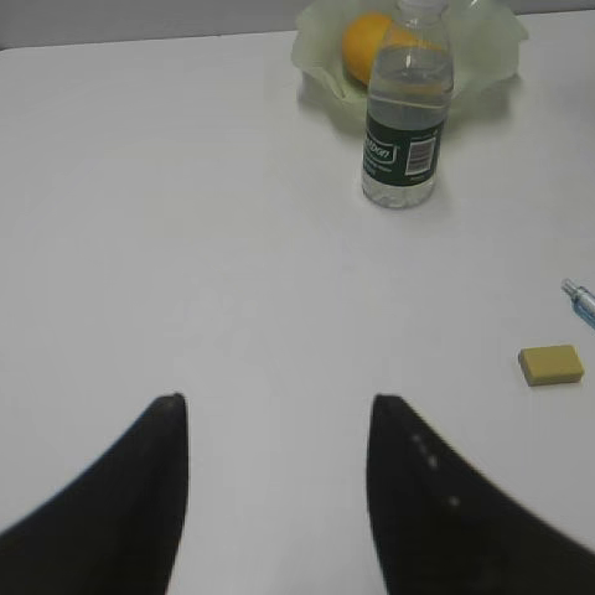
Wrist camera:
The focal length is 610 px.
The yellow eraser at 555,365 lies at roughly 37.9 centimeters from the camera.
To aim the arm at the bottle at 409,89, jog it 9.5 centimeters to the right and 4.5 centimeters up.
Along the tool axis, the bottle at 409,89 sits beyond the tool tip by 33.5 centimeters.
With respect to the fingers, the yellow eraser at 555,365 is located on the right.
